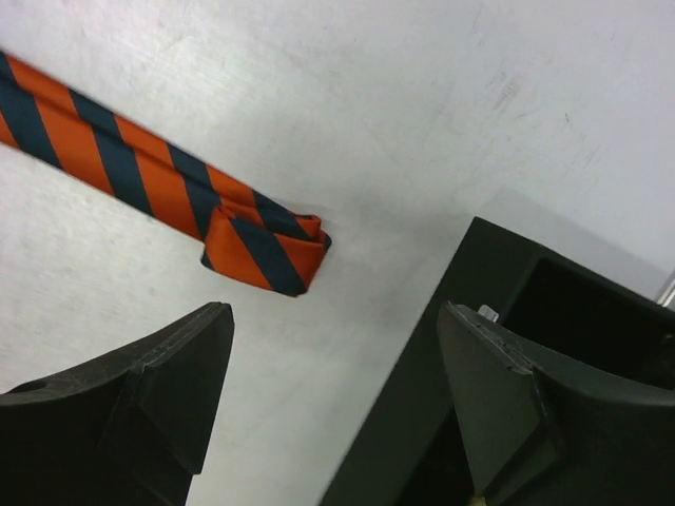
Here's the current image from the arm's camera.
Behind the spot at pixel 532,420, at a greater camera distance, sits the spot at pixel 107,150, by 16.4 cm.
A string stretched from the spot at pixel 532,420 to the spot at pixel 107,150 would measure 25.4 cm.
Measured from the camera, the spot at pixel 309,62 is 25.9 cm away.
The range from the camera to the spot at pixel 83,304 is 27.8 cm.
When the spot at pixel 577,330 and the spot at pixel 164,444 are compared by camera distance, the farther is the spot at pixel 577,330.
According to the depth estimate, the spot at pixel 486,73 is 28.2 cm from the camera.
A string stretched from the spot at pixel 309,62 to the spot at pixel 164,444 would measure 23.3 cm.
